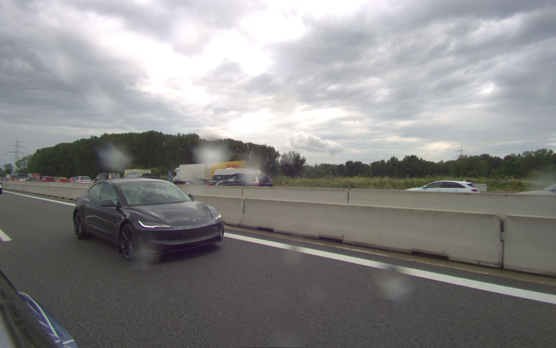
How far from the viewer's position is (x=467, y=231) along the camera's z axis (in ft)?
16.0

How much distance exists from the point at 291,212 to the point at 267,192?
6.62 metres

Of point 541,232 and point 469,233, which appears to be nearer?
point 541,232

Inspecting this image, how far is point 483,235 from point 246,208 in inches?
220

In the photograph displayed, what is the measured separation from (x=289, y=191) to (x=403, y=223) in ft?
25.3

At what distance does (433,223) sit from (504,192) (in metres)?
4.72

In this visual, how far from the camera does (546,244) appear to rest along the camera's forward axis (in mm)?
4237

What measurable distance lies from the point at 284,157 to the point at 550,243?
6761cm

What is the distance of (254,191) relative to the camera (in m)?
14.5

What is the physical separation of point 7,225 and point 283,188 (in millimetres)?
9812

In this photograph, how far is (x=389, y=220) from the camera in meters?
5.72

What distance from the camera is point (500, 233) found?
15.0 feet

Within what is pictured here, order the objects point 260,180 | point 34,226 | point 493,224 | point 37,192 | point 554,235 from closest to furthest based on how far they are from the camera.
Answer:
point 554,235 → point 493,224 → point 34,226 → point 260,180 → point 37,192

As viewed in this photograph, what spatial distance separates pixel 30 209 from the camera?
1410 centimetres

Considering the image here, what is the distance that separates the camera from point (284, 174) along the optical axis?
237ft

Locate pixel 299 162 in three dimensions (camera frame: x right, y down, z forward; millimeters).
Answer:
(6469, -2515, 71092)

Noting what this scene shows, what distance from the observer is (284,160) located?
7196 cm

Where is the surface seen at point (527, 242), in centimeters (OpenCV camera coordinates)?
(381, 101, 434)

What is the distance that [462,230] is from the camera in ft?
16.2

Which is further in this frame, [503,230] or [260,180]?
[260,180]

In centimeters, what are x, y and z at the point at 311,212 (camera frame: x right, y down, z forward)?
(90, 92, 692)

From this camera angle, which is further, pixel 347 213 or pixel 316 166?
pixel 316 166

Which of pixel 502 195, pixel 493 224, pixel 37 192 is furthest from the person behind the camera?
pixel 37 192
